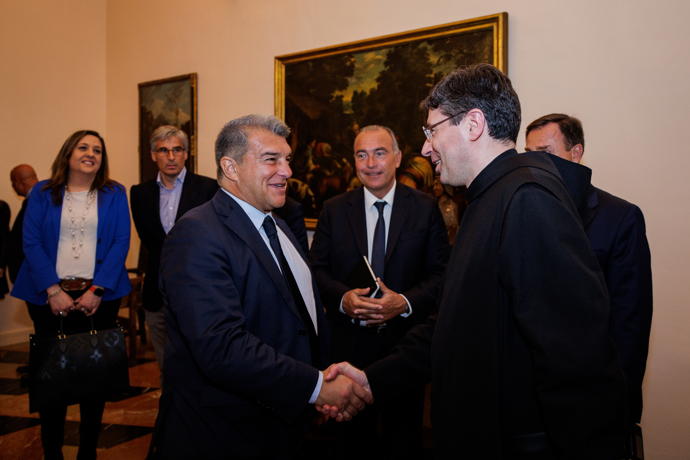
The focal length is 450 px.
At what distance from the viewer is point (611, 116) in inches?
125

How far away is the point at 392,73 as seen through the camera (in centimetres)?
411

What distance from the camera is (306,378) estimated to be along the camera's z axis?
173 cm

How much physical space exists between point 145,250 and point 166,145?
8.95 ft

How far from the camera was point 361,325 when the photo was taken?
111 inches

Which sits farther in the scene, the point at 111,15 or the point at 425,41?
the point at 111,15

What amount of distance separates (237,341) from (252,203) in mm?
668

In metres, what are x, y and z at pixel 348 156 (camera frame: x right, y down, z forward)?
(0.04, -0.72, 4.46)

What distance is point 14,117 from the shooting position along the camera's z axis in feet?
19.2

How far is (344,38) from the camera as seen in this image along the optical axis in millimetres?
4469

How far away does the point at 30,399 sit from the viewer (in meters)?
2.66

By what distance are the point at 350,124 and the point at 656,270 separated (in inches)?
110

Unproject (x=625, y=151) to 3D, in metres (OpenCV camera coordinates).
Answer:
(1.94, -0.55, 3.14)

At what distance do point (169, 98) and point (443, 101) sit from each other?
525cm

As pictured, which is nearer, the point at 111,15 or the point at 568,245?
the point at 568,245

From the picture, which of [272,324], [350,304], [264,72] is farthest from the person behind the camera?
[264,72]

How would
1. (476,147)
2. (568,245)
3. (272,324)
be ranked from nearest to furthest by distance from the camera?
1. (568,245)
2. (476,147)
3. (272,324)

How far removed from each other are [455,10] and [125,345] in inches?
142

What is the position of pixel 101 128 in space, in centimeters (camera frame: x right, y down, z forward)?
(-364, -152, 678)

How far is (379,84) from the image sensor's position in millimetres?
4195

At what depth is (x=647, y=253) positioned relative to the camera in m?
2.18

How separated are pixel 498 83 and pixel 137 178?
5.98 m

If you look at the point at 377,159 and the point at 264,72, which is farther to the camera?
the point at 264,72
